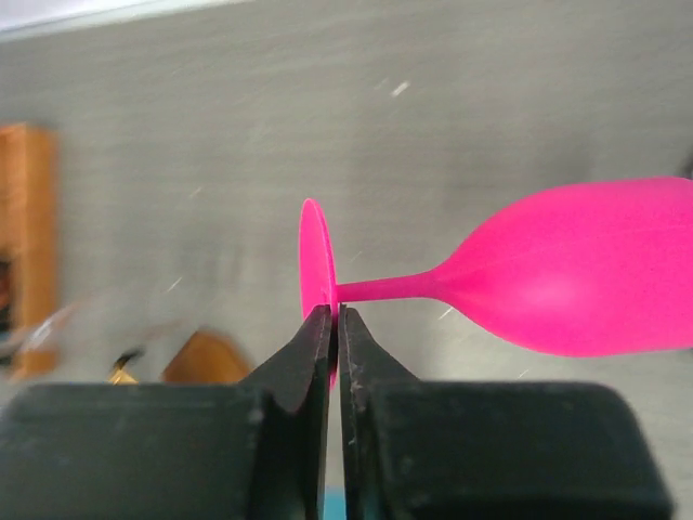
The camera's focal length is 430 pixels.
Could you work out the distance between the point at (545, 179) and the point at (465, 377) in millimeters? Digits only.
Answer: 186
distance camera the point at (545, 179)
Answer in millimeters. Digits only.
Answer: 351
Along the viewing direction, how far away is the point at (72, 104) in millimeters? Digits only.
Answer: 579
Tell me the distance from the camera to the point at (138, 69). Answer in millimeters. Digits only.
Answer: 527
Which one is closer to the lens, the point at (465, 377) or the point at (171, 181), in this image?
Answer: point at (465, 377)
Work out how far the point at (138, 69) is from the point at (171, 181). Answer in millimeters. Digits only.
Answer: 151
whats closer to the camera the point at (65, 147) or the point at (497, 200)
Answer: point at (497, 200)
